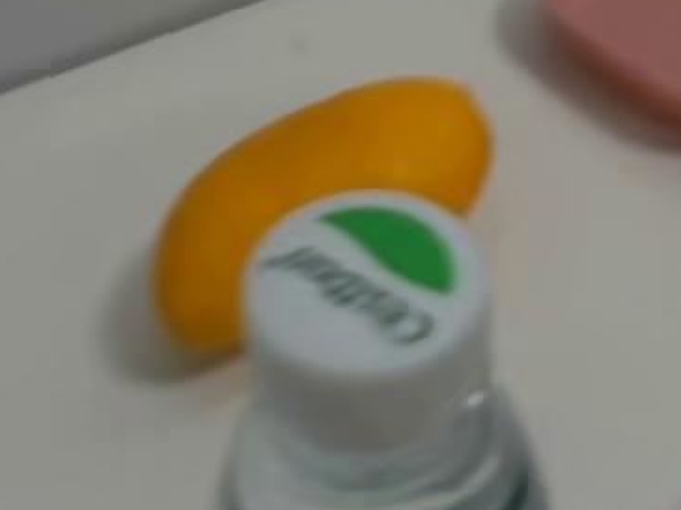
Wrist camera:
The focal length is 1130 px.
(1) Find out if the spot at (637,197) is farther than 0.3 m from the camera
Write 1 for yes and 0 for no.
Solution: 1
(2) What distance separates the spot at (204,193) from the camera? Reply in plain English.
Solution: 0.341 m.
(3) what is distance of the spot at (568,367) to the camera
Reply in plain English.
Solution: The spot at (568,367) sits about 0.341 m away.
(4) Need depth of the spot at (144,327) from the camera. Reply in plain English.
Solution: The depth is 0.360 m.
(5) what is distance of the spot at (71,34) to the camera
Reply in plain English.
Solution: 0.481 m from the camera.
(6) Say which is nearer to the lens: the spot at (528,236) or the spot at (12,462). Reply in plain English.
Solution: Should be the spot at (12,462).
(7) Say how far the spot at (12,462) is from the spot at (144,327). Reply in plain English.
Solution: Estimated: 0.058 m.
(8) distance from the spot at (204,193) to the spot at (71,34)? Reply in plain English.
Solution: Around 0.173 m.
